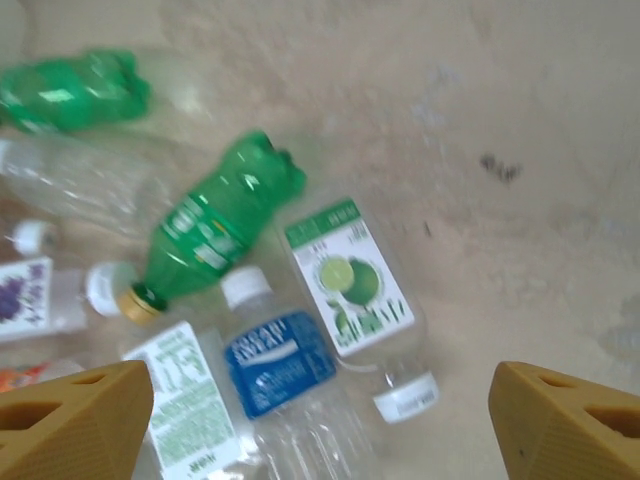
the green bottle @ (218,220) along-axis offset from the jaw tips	0.171 meters
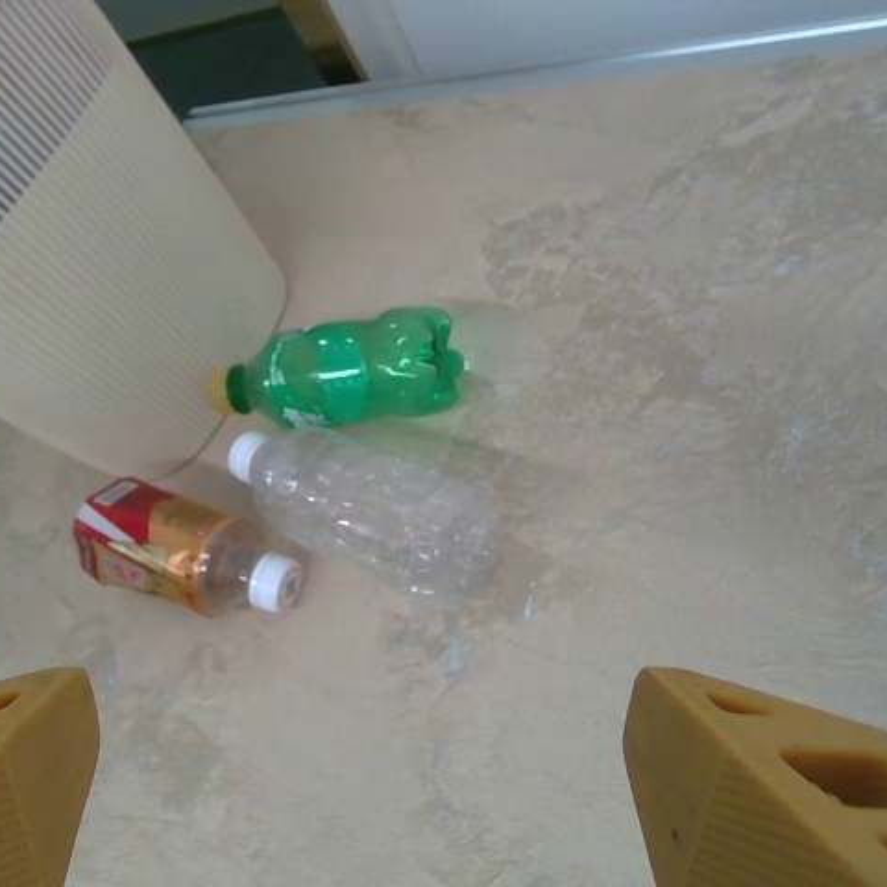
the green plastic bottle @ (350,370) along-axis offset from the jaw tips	0.312 meters
